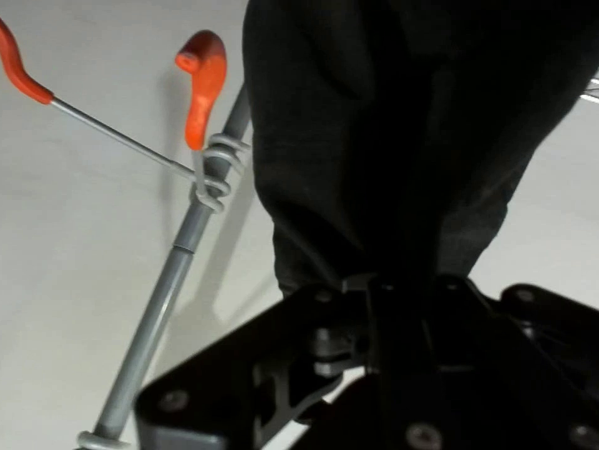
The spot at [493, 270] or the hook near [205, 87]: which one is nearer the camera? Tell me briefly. The hook near [205, 87] is nearer.
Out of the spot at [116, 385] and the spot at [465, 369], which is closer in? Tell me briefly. The spot at [465, 369], by the look of it.
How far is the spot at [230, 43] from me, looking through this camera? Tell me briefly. Around 84.4cm.
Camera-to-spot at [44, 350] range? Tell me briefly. The camera is 67.1cm from the spot at [44, 350].
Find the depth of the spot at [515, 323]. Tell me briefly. 10.1cm, roughly.
